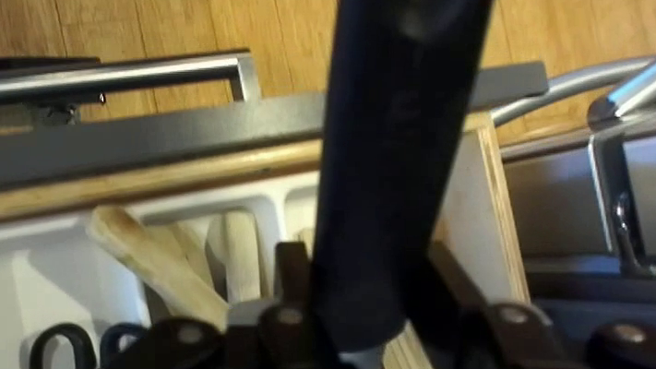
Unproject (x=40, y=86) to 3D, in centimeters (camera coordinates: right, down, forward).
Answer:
(-13.7, -4.7, 31.1)

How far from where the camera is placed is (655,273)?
41.6 cm

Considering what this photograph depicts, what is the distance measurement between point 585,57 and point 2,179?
5.331ft

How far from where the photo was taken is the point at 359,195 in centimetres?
13.3

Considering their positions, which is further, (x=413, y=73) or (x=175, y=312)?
(x=175, y=312)

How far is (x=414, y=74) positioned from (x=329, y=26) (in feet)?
4.222

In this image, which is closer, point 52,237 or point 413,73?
point 413,73

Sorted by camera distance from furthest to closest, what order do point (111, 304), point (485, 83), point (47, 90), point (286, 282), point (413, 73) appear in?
point (485, 83), point (111, 304), point (47, 90), point (286, 282), point (413, 73)

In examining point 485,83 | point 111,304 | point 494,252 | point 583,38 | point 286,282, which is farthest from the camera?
point 583,38

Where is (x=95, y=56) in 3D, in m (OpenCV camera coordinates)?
(-0.399, -0.221, 1.130)

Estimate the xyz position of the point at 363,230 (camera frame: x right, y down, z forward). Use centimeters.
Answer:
(0.7, 0.9, 13.9)

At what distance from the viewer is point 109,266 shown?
370 mm

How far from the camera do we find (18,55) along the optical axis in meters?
1.068

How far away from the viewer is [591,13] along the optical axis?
171.6 cm

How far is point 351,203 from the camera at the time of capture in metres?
0.134

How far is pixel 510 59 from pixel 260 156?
1333mm

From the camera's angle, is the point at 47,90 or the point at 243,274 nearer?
the point at 47,90

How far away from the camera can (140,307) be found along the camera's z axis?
354 mm

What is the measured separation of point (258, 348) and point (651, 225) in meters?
0.350

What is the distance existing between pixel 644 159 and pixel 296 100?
0.679 feet

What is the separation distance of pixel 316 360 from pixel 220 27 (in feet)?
3.951

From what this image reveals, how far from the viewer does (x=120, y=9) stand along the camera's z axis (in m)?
1.158

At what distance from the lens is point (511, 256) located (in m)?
0.425
